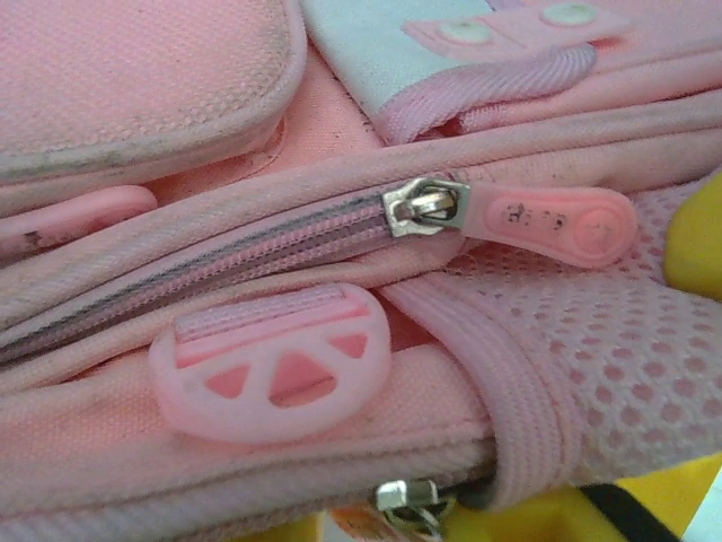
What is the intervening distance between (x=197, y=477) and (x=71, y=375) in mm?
28

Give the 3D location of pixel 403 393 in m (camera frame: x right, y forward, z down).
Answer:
(0.006, 0.063, 0.017)

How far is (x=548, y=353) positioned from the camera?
64 mm

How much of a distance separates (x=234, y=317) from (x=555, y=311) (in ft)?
0.167

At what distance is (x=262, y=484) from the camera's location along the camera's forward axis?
0.184 feet

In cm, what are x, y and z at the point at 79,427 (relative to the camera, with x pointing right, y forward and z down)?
(-3.9, 6.0, 2.2)

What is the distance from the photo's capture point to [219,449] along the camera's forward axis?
0.183 feet

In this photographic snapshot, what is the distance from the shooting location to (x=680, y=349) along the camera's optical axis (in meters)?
0.062

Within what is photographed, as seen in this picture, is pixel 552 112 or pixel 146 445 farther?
pixel 552 112

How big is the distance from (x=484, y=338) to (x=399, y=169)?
0.124 ft

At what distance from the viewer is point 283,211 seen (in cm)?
7.9

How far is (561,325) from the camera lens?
69 mm

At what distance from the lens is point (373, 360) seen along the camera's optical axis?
0.063 meters

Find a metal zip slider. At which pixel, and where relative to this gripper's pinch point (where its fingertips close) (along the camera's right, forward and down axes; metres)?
[412, 498], offset (0.005, -0.036, -0.005)

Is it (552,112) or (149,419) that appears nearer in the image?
(149,419)

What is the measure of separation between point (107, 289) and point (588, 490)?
7.7cm

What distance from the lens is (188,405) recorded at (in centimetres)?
5.7
